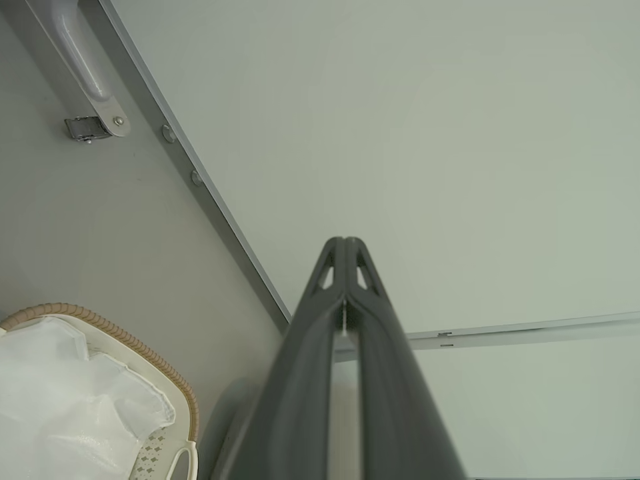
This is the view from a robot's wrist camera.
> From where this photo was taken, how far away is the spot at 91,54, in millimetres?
456 mm
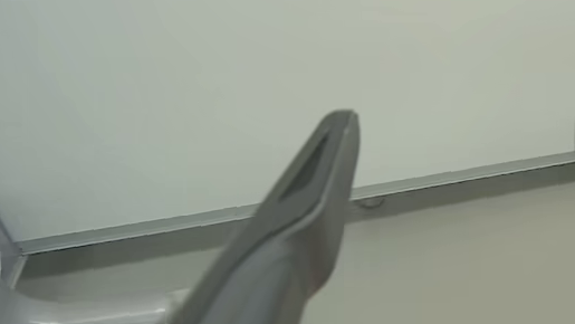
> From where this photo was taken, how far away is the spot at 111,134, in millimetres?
615 mm
